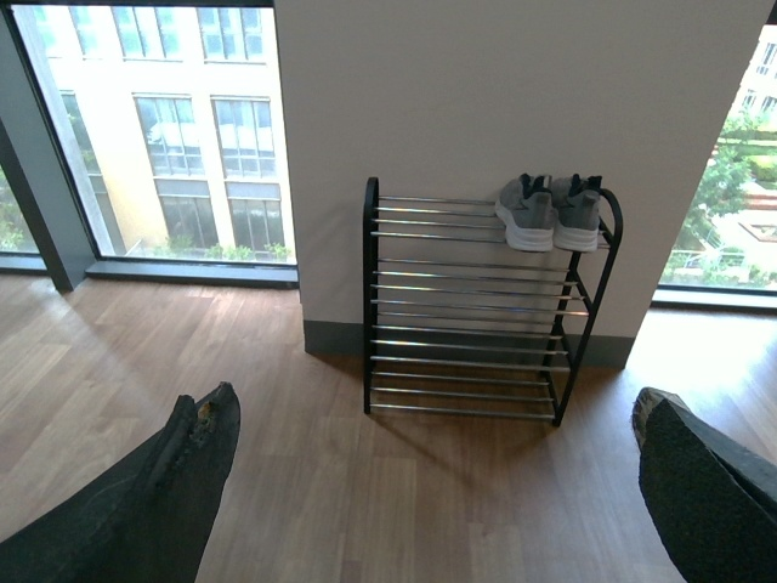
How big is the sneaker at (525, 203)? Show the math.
True span ≈ 14.1 cm
Opposite edges: (525, 174), (525, 250)
Apparent span = 250 - 174 = 76 px
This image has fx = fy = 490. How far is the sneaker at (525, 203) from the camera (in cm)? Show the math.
Distance from the camera = focal length · true span / apparent span = 490 · 14.1 / 76 = 90.9 cm
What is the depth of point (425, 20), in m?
0.845
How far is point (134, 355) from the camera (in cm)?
133.9
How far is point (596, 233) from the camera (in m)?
0.841
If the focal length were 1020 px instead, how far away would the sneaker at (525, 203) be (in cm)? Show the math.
Distance from the camera = focal length · true span / apparent span = 1020 · 14.1 / 76 = 189.2 cm
